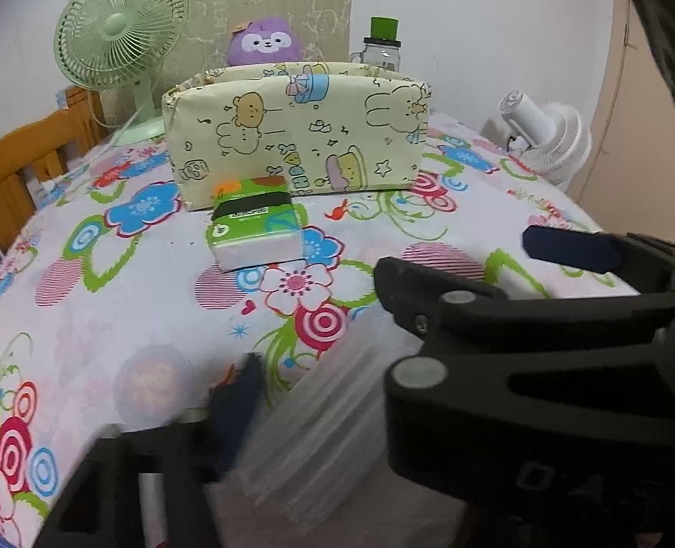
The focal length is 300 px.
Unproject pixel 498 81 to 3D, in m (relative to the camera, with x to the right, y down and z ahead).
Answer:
(0.472, -0.571, 0.635)

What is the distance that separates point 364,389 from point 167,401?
0.09 m

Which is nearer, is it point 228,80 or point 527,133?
point 228,80

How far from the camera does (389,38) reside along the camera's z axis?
0.41 meters

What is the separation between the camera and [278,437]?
10.5cm

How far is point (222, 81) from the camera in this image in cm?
25.3

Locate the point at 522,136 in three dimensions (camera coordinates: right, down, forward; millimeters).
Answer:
(495, -372, 617)

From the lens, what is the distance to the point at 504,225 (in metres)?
0.22

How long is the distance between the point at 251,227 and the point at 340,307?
67 mm

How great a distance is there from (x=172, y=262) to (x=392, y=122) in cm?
18.4

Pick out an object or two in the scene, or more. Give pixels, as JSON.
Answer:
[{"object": "clear packet", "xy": [313, 432]}]

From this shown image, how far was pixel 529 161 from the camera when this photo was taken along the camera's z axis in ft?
2.07

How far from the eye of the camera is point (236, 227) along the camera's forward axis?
0.518 ft

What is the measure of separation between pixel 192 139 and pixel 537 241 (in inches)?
8.61

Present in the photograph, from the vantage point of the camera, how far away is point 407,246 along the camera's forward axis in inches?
7.60

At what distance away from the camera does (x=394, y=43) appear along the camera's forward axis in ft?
1.36

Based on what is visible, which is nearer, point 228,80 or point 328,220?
point 328,220

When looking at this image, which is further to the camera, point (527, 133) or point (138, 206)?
point (527, 133)
